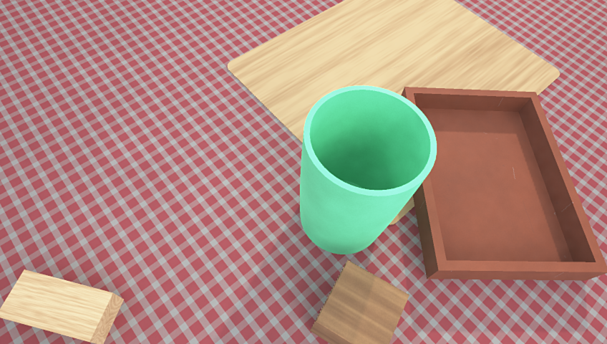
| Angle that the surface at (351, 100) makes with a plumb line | 0° |
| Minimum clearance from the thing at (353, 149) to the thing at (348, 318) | 1.5 cm |
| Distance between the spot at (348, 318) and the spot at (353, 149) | 12.4 cm |
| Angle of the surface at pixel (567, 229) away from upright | 0° |
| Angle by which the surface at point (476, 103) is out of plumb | 0° |
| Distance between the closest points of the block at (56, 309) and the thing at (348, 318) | 13.8 cm |
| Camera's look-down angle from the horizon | 60° |
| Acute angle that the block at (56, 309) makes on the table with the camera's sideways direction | 13° |
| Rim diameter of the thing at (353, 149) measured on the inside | 7.1 cm |
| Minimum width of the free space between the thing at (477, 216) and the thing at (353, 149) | 2.9 cm |
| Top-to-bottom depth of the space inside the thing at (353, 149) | 11.1 cm |
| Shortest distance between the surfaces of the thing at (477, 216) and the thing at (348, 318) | 3.7 cm |
